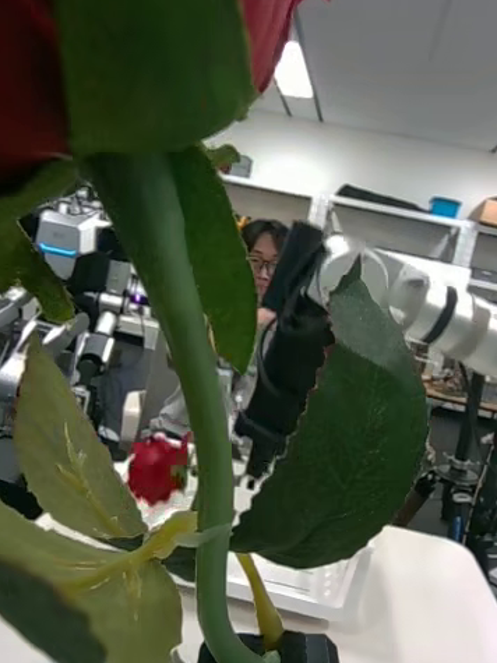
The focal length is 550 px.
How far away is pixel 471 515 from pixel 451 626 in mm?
486

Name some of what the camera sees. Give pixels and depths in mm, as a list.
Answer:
- white tray (334, 585): 753 mm

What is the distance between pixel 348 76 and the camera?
4.42m

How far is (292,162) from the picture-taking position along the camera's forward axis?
574.9cm

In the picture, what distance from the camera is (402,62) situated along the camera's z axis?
3956 mm

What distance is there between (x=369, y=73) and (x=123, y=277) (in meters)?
2.96

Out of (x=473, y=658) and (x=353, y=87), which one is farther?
(x=353, y=87)

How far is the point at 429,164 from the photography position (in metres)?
5.45

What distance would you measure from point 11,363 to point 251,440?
1.83 meters

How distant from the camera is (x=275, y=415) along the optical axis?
1.794ft

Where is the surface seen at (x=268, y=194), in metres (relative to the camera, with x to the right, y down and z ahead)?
(0.212, -1.394, 5.738)

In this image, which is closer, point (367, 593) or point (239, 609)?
point (239, 609)

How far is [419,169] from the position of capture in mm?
5471

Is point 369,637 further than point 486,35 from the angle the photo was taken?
No

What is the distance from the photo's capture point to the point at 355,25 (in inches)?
142.67

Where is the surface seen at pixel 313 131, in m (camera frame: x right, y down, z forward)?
(0.662, -2.017, 5.691)

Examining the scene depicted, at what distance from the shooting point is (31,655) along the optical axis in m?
0.56

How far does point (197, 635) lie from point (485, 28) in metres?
3.73
